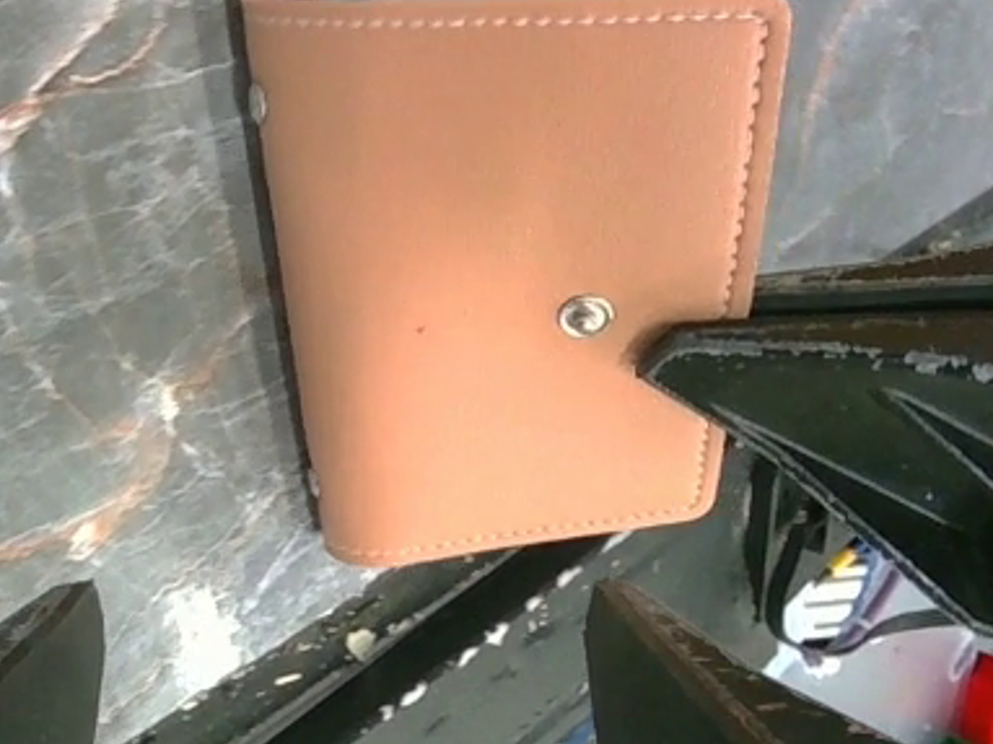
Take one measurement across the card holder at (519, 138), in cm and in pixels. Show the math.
Real size ≈ 7.9 cm
Opposite edges: (282, 267), (766, 192)
Size in the image = √((766 − 282)² + (267 − 192)²) = 490 px
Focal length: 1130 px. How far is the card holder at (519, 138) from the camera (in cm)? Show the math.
Distance from the camera = focal length × real size ÷ size in the image = 1130 × 7.9 ÷ 490 = 18.2 cm
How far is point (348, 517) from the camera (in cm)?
21.6
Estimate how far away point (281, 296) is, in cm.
20.4
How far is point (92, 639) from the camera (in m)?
0.14
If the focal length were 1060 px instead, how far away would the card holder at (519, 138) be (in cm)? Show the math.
Distance from the camera = focal length × real size ÷ size in the image = 1060 × 7.9 ÷ 490 = 17.1 cm
